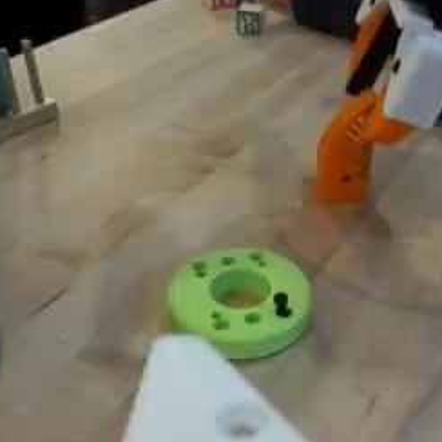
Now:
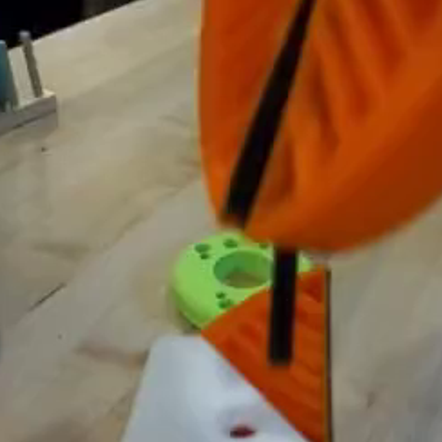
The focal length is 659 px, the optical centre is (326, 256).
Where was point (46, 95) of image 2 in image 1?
[47, 102]
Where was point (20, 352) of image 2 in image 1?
[23, 358]
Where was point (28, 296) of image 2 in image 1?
[30, 302]
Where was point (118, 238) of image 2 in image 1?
[120, 244]
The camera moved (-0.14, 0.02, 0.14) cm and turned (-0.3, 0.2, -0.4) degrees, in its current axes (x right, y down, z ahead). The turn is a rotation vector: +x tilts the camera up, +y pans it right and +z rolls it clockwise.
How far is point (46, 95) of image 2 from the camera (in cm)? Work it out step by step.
In image 1: (47, 102)
Lens distortion: small
Without the rotation = (47, 102) rotated by (0.3, -0.2, 0.4) degrees = (45, 96)
Shift in x = 45 − 46 = -1 px, too small to triangulate
Depth by eye ≈ 59.7 cm
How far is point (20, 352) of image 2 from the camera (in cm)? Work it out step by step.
In image 1: (23, 358)
Lens distortion: small
Without the rotation = (23, 358) rotated by (0.3, -0.2, 0.4) degrees = (20, 353)
Shift in y = 353 − 352 = 1 px, too small to triangulate
Depth by eye ≈ 37.6 cm
